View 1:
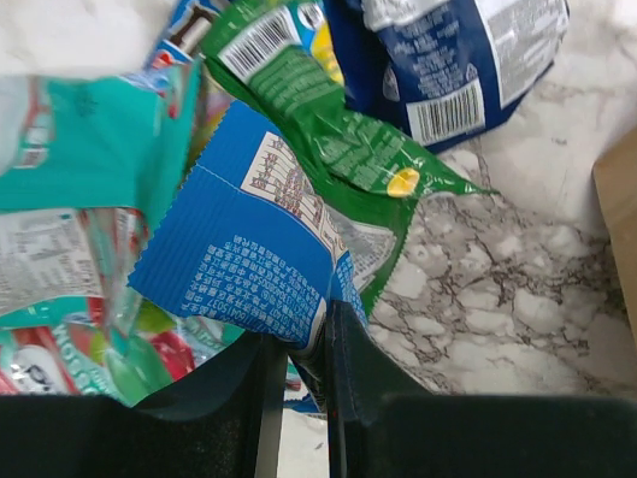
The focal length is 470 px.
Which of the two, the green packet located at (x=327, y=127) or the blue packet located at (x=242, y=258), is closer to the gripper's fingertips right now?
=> the blue packet
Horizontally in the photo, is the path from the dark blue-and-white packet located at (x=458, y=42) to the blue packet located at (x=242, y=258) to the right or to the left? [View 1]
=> left
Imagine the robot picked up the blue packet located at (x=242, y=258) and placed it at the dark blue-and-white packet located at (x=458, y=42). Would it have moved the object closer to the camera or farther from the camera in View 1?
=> farther
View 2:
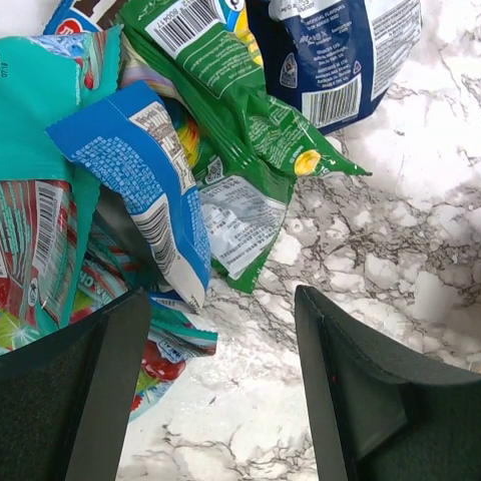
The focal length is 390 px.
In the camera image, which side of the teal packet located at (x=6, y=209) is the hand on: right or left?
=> right
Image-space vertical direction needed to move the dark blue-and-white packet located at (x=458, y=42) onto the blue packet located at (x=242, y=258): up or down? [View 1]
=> down
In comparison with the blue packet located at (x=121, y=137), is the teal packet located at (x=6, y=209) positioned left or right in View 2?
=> left
